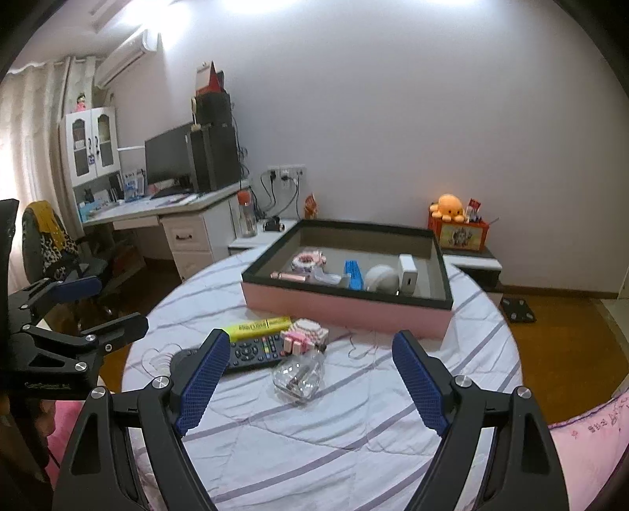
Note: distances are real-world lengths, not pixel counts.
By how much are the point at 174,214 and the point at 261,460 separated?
120.4cm

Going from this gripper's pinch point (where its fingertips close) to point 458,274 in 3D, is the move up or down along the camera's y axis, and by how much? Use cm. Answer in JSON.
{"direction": "up", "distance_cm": 2.7}

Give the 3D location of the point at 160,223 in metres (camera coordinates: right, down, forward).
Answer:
(-0.800, -0.249, 1.110)

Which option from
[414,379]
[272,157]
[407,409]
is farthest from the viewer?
[272,157]

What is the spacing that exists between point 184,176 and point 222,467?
1.67 m

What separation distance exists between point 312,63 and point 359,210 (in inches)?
36.98

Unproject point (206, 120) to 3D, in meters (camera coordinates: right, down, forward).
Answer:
(-0.557, -0.808, 1.044)

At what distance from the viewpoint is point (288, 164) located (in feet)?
4.44

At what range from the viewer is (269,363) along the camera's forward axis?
25.4cm

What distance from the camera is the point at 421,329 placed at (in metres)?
0.27

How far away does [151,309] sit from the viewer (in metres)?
1.50

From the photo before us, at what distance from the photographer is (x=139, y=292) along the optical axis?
5.613 ft

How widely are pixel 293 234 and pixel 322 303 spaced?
0.704 feet

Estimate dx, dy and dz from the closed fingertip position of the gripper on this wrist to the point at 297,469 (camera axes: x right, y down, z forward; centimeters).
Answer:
(-1.2, 12.8, 2.0)

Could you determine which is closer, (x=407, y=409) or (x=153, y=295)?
(x=407, y=409)

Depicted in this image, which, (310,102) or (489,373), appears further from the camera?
(310,102)

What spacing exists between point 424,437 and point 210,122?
144.9cm

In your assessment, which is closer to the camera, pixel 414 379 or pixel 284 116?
pixel 414 379

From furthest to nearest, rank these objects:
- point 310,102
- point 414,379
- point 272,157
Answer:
point 272,157 > point 310,102 > point 414,379

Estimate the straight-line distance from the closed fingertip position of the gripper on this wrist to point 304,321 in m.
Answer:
0.16

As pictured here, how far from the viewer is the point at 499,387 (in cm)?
18.0

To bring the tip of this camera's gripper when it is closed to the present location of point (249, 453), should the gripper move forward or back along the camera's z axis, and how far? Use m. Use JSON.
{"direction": "forward", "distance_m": 0.034}

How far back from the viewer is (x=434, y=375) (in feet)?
0.24

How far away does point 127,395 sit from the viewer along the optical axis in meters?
0.06

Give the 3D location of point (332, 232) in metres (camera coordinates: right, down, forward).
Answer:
(0.046, -0.077, 0.495)

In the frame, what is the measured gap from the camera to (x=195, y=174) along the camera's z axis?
1.15 meters

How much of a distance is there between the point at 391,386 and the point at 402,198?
50.24 inches
